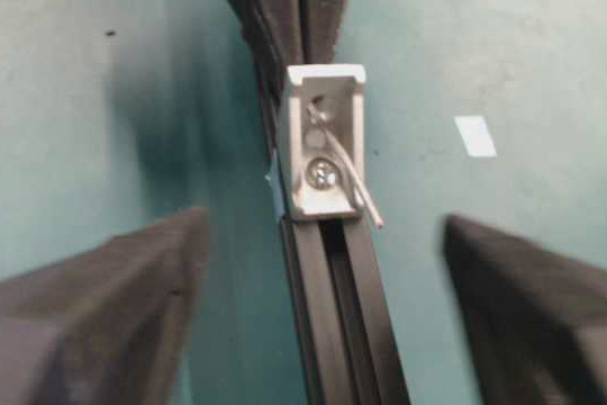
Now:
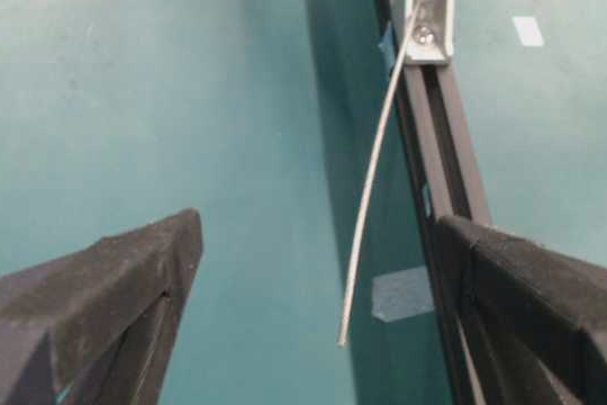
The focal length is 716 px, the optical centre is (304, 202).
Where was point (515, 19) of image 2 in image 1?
[457, 120]
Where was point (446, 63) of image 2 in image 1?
[357, 215]
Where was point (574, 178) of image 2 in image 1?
hidden
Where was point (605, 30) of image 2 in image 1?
[575, 130]
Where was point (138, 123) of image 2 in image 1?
out of view
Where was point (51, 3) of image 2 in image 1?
out of view
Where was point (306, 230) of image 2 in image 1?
out of view
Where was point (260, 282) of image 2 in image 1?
out of view
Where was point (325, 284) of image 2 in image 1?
out of view
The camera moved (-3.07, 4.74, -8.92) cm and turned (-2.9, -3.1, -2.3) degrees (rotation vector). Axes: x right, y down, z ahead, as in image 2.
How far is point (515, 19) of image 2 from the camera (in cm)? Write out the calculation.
In image 1: (457, 120)
Lens distortion: small
Corrected for the turn = (457, 120) rotated by (2.9, 3.1, 2.3) degrees = (503, 89)
Shift in y = 89 - 19 = 70 px
Pixels from centre = 89 - 202 = -113 px
Depth = (focal length * move down - pixels from centre * move ahead) / shift = (716 * 4.74 - (-113) * (-8.92)) / 70 = (3393.84 - 1007.96) / 70 = 2385.88 / 70 = 34.1 cm
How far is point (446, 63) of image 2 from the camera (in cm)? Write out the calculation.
In image 1: (357, 215)
Lens distortion: small
Corrected for the turn = (357, 215) rotated by (2.9, 3.1, 2.3) degrees = (396, 182)
Shift in y = 182 - 63 = 119 px
Pixels from centre = 182 - 202 = -20 px
Depth = (focal length * move down - pixels from centre * move ahead) / shift = (716 * 4.74 - (-20) * (-8.92)) / 119 = (3393.84 - 178.4) / 119 = 3215.44 / 119 = 27.0 cm
